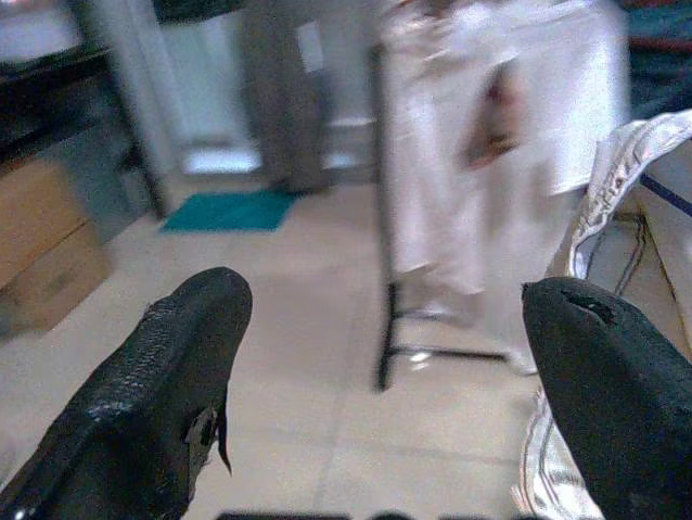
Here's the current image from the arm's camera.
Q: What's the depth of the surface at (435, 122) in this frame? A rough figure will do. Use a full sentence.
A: Seen from the camera, the surface at (435, 122) lies at a depth of 75 cm.
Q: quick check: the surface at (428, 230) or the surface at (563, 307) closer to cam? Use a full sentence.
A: Between the surface at (428, 230) and the surface at (563, 307), the one that comes first in depth is the surface at (563, 307).
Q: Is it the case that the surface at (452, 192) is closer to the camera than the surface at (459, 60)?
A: No.
